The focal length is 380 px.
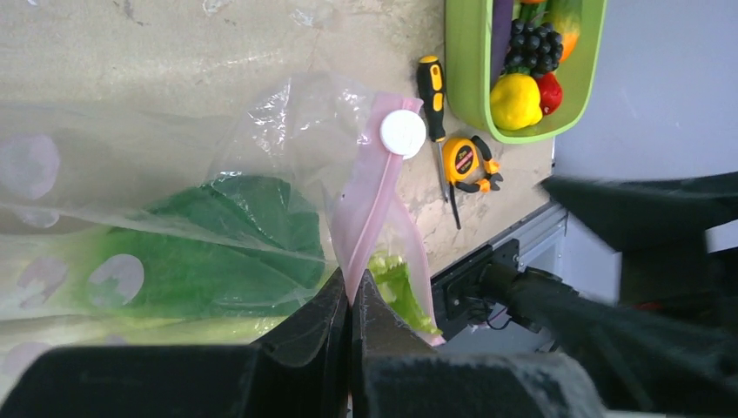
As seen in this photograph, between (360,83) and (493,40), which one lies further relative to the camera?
(493,40)

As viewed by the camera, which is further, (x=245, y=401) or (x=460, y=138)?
(x=460, y=138)

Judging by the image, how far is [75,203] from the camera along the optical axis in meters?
0.26

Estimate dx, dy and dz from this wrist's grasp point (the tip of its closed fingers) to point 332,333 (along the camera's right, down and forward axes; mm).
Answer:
(-2, 3, -65)

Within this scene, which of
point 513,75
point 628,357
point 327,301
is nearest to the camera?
point 327,301

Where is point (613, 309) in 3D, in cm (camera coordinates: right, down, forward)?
(10.9, 4.5, 17.0)

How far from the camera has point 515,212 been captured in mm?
681

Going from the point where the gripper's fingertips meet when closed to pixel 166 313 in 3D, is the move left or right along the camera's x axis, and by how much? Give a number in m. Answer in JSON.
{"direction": "left", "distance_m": 0.134}

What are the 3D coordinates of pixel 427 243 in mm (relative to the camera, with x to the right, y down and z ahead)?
(77, 47, 539)

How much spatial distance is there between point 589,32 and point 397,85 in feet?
1.10

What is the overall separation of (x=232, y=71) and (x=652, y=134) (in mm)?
673

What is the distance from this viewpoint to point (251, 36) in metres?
0.32

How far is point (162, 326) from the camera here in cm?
25.3

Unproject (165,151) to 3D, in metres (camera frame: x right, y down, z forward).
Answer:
(-0.164, -0.046, 0.293)

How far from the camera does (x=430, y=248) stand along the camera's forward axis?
54.7 centimetres

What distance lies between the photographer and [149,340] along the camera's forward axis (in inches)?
9.89

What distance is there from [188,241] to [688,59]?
0.73m

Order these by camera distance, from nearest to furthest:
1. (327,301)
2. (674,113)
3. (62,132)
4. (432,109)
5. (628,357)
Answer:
(327,301), (628,357), (62,132), (432,109), (674,113)

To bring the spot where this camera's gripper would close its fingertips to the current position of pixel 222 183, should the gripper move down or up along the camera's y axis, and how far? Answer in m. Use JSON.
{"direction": "up", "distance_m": 0.047}

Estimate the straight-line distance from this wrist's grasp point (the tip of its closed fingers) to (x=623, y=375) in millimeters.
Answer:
144

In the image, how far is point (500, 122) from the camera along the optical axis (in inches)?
19.84

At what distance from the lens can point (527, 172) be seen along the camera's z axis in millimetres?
673

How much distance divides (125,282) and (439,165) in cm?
37.9

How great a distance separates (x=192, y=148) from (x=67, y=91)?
0.282 feet

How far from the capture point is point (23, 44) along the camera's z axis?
23.5 cm

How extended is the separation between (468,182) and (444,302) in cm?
19.0

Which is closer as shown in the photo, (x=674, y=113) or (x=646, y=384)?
(x=646, y=384)
